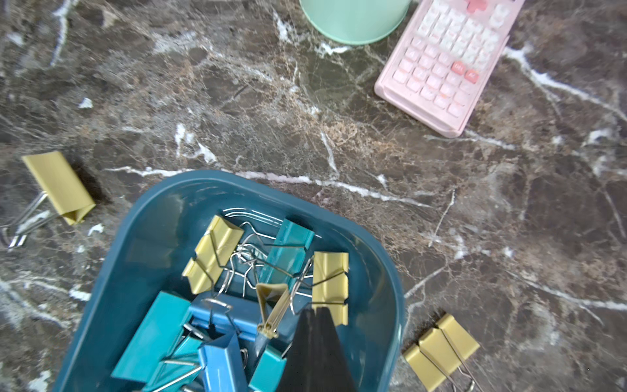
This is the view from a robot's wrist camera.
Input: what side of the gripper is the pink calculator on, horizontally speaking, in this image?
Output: right
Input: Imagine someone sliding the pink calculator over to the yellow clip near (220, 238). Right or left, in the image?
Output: left
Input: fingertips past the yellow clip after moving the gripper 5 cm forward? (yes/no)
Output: No.
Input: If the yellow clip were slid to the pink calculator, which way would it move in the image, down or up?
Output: up
